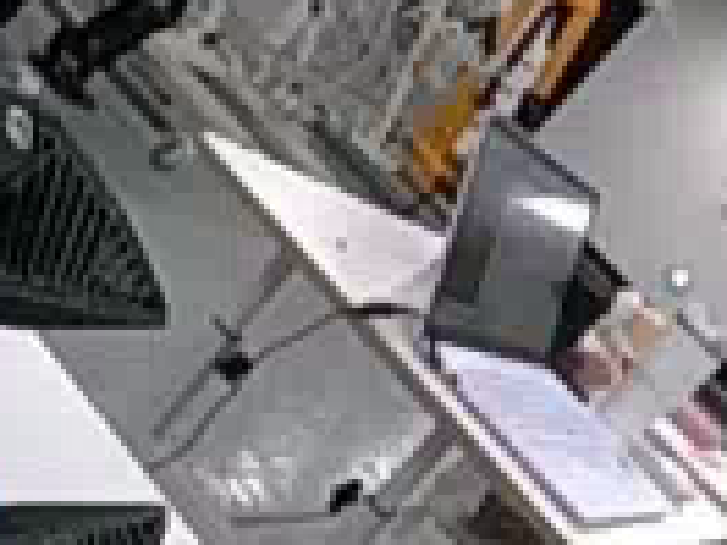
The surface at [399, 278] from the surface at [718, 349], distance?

Roughly 0.46m in a straight line.

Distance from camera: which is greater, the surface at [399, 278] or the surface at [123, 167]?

The surface at [123, 167] is farther.

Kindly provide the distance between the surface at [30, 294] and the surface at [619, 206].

They're about 8.47m apart.

